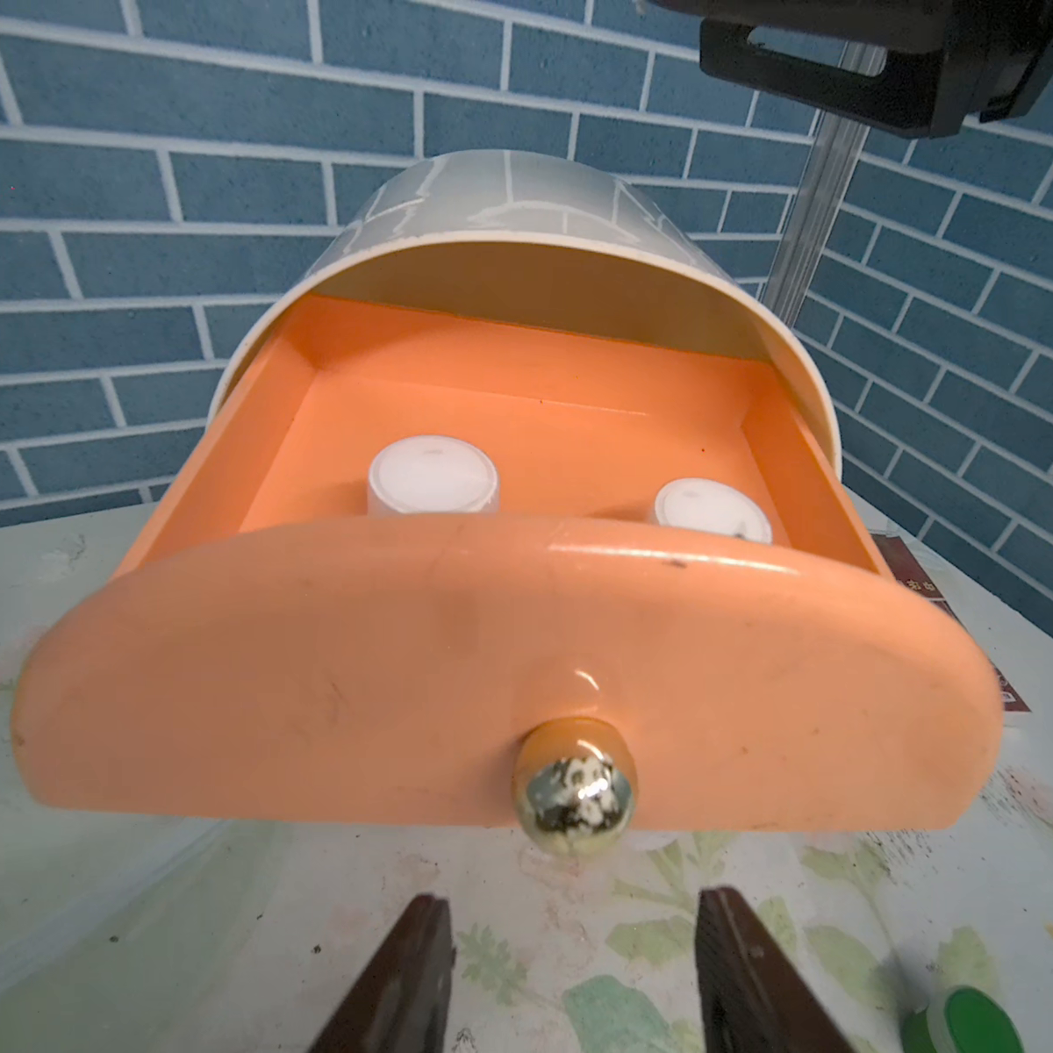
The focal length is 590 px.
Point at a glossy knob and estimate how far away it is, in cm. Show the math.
Location: (573, 773)
Endpoints: (513, 792), (634, 781)
Size in the image = sqrt((634 - 513)^2 + (792 - 781)^2) = 121 px
Physical size ≈ 2.1 cm
Depth = focal length * physical size / size in the image = 590 * 2.1 / 121 = 10.2 cm
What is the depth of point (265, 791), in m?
0.115
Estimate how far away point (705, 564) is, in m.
0.087
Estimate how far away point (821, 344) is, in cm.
70.1
